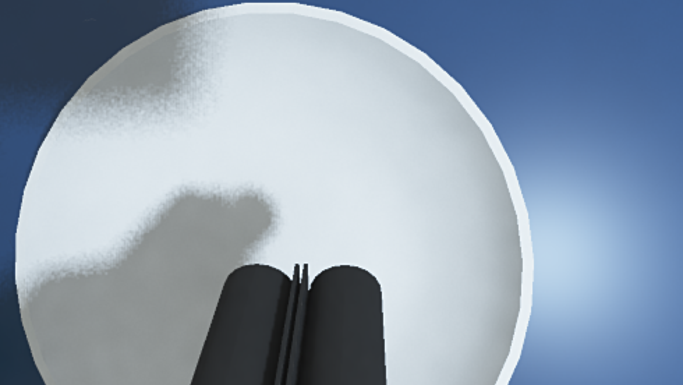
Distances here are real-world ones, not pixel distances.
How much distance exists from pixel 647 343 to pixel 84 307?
191 millimetres

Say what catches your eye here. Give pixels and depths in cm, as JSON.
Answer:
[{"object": "bowl", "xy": [279, 187], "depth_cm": 19.3}]

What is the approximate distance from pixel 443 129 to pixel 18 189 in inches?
6.35

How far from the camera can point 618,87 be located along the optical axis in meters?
0.184

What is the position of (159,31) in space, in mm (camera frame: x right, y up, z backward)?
(-53, 47, -162)

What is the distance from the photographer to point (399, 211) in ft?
0.614

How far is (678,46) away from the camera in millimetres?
181

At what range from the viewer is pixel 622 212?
183 millimetres

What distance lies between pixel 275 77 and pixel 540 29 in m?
0.092

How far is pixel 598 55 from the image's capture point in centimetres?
18.4

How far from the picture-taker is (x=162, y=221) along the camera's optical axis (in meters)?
0.195

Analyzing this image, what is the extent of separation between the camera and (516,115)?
0.615 ft

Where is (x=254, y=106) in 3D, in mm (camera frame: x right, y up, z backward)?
(-30, 29, -187)

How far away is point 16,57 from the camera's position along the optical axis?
209 mm

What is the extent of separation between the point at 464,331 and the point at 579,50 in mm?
102
